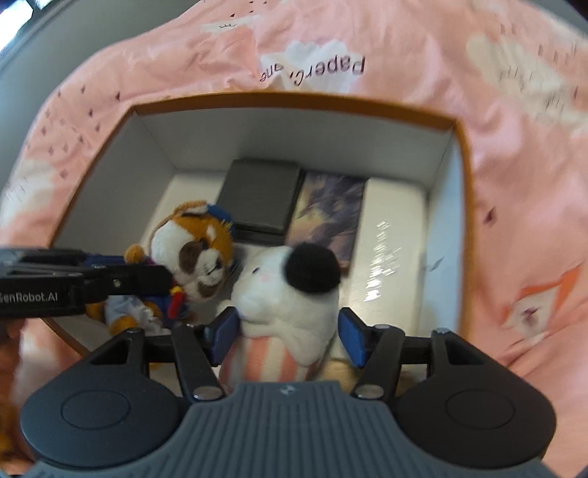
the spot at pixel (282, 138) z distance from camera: 229mm
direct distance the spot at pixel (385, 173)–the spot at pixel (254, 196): 122mm
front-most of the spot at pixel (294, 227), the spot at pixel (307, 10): the spot at pixel (294, 227)
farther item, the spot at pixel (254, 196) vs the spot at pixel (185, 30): the spot at pixel (185, 30)
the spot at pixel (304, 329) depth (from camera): 129mm
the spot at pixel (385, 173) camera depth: 233mm
